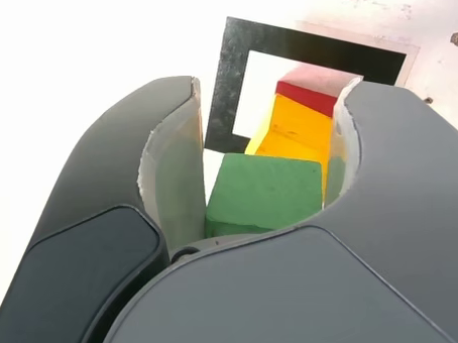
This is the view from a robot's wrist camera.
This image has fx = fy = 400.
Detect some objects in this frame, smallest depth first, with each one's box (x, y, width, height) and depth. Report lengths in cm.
- black square frame: [205, 17, 201, 136], 23.0 cm
- red block: [275, 81, 62, 37], 23.8 cm

